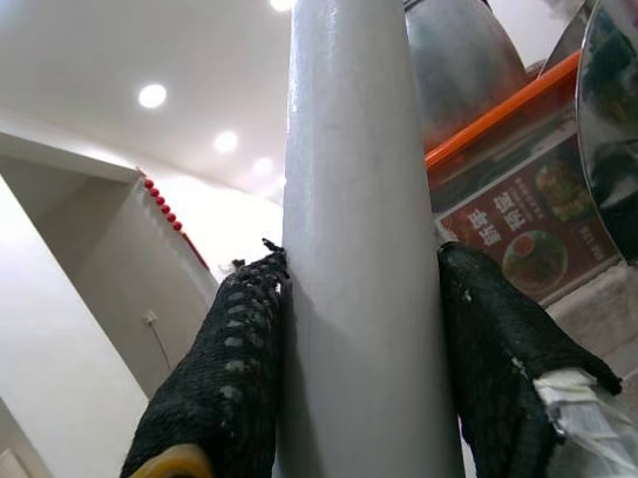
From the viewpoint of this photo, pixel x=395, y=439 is 7.4 centimeters away.
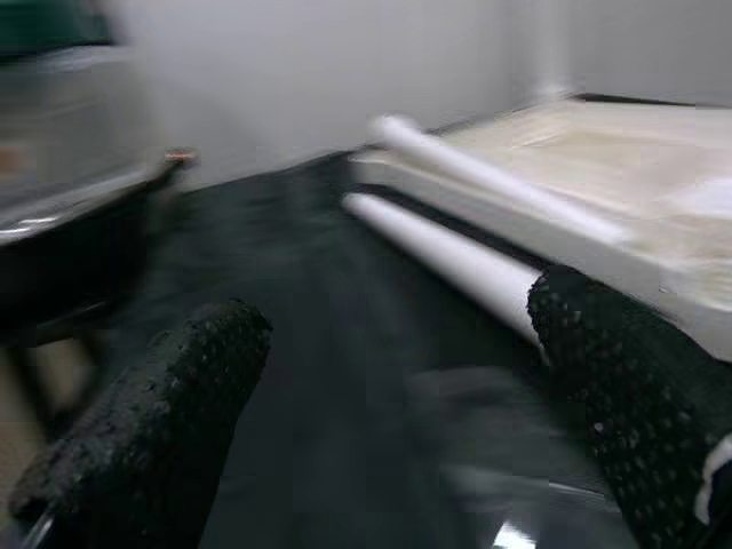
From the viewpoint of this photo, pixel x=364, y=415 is 24.0 centimeters away.
